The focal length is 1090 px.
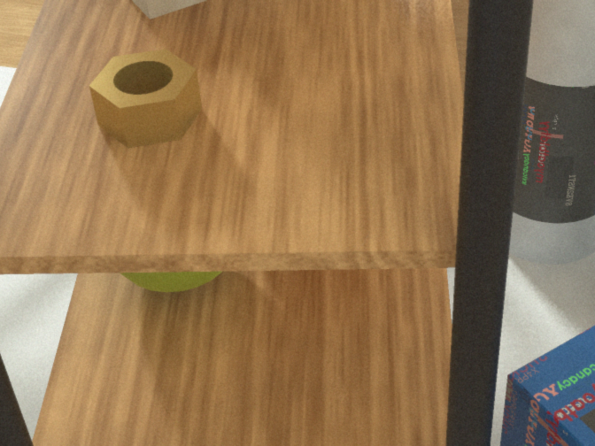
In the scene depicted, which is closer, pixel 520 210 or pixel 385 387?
pixel 385 387

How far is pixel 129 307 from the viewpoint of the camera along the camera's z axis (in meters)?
0.571

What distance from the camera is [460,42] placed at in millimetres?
1134

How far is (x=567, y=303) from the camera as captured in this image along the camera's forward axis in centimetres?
75.5

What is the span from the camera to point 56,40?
51.3cm

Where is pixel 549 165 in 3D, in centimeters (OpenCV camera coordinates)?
(16.9, -3.8, 72.6)

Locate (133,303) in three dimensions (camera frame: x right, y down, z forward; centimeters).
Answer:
(-8.6, 4.3, 57.3)

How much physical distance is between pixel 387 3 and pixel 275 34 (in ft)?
0.191

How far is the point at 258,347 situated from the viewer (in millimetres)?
545

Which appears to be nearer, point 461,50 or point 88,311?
point 88,311

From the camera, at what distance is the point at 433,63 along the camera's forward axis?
48.0 cm

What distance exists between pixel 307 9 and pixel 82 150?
0.139 metres

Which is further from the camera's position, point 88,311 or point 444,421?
point 88,311

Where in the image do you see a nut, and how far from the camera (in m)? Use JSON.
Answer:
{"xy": [150, 110], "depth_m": 0.436}

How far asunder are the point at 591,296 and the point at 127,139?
427 mm

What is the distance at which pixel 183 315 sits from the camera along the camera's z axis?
56.5 cm

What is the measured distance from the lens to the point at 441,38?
495 mm

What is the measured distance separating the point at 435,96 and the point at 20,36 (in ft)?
8.086
